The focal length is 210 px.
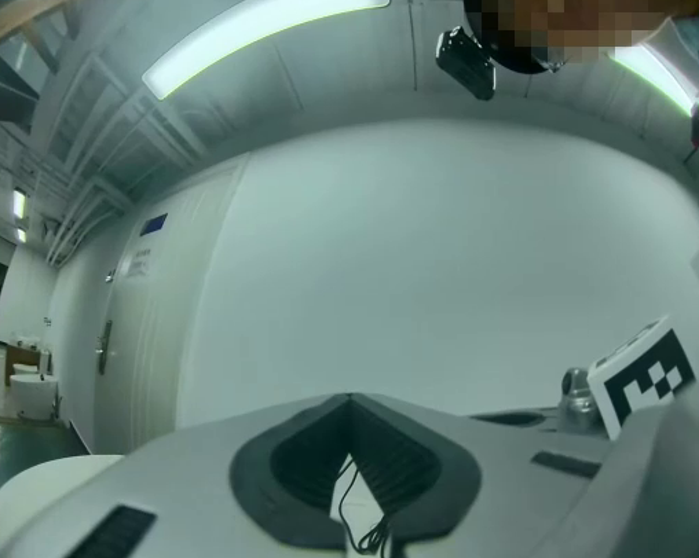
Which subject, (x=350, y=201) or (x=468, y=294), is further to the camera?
(x=350, y=201)

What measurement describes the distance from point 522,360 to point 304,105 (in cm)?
154.2

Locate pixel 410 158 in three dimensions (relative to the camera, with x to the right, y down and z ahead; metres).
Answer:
(0.221, -0.439, 0.689)

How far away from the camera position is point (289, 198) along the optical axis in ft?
2.40

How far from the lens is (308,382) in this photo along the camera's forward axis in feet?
1.59

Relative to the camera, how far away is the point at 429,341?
46.1cm

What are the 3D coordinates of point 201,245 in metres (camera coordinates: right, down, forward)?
(-0.614, -0.149, 0.756)

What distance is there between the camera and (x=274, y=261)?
25.13 inches

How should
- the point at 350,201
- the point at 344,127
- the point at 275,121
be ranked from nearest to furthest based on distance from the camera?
the point at 350,201 → the point at 344,127 → the point at 275,121

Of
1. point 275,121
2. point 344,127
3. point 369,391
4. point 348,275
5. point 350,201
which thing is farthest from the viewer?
point 275,121

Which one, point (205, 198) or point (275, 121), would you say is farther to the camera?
point (275, 121)

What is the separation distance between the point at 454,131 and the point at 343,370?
38.49 inches

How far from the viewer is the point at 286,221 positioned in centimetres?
69.1

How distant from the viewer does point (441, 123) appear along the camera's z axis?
2.447 ft

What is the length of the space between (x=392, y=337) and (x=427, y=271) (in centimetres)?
19.4

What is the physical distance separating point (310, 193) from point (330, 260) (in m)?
0.30

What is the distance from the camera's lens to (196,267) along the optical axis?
0.72 metres

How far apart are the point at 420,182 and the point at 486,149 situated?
0.34 meters

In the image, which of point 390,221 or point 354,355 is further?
point 390,221

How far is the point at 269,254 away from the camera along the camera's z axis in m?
0.66

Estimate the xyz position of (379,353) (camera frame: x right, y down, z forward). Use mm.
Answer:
(72, 180, 477)

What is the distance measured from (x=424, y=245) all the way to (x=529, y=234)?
32.8cm

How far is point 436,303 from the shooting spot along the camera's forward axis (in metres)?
0.49
